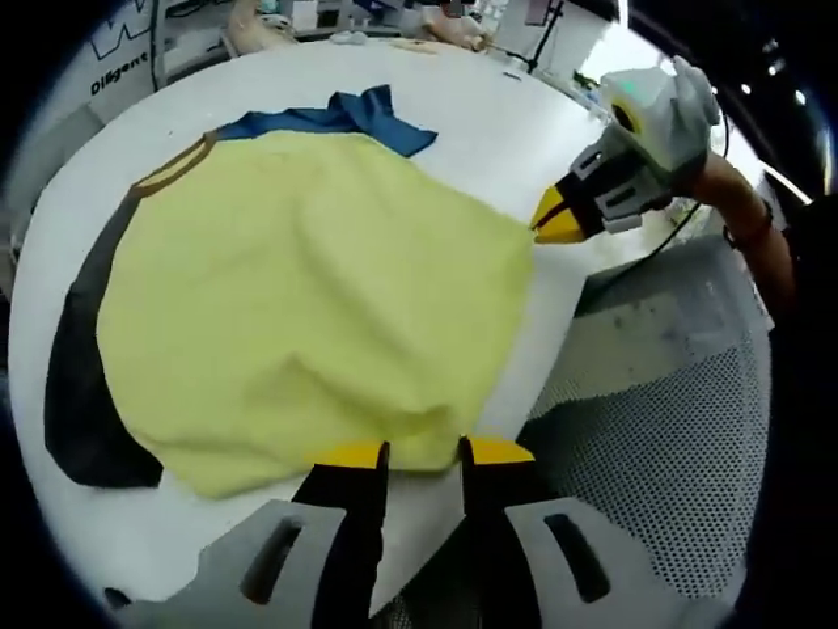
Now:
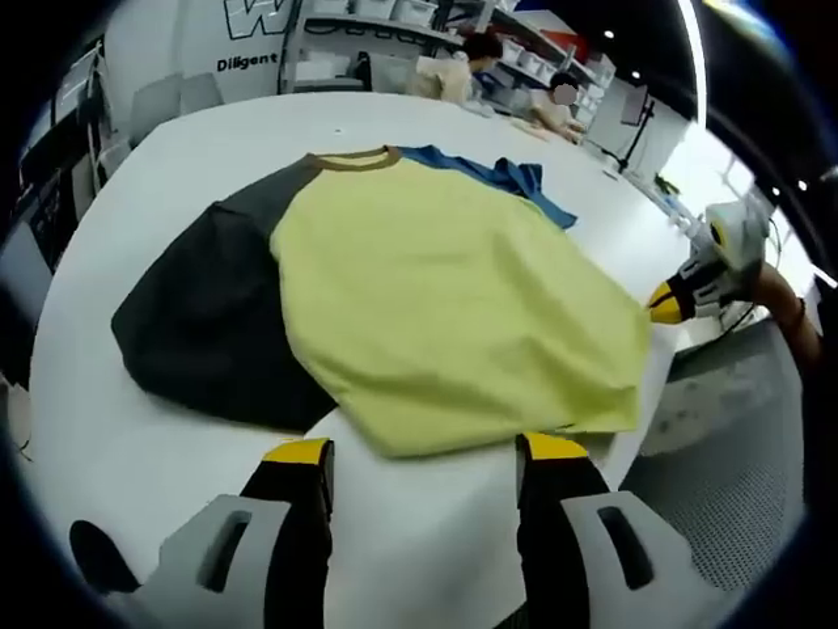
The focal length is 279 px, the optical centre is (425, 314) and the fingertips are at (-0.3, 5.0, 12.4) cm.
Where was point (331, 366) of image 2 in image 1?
[140, 434]
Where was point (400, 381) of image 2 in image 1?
[185, 438]
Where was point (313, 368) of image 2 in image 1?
[136, 437]
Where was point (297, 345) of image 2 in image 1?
[123, 420]
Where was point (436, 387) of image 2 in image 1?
[214, 438]
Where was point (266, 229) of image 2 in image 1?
[96, 306]
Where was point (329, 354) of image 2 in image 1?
[139, 423]
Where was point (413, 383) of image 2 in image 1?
[195, 438]
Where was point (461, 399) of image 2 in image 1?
[238, 445]
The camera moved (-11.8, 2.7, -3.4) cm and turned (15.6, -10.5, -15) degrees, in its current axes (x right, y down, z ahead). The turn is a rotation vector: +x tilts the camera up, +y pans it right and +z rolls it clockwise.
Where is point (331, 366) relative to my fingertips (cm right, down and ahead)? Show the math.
In image 1: (140, 434)
Lens distortion: too large to triangulate
Depth by eye ≈ 13.5 cm
Right of the camera ≈ -4.8 cm
Down from the camera ≈ 2.6 cm
Offset = (right, down, depth) − fingertips = (-4.8, 2.6, 13.5) − (-0.3, 5.0, 12.4) = (-4.5, -2.4, 1.1) cm
If I closed now, would that point be between the fingertips? no
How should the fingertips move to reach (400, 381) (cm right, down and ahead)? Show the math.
In image 1: (185, 438)
Lens distortion: too large to triangulate
Depth by eye ≈ 13.9 cm
Right of the camera = (x − centre x) × depth ÷ focal length = (400 − 425) × 13.9 ÷ 279 = -1.2 cm
Down from the camera = (y − centre y) × depth ÷ focal length = (381 − 314) × 13.9 ÷ 279 = 3.3 cm
Offset = (right, down, depth) − fingertips = (-1.2, 3.3, 13.9) − (-0.3, 5.0, 12.4) = (-0.9, -1.7, 1.5) cm
If I closed now, would that point be between the fingertips? maybe
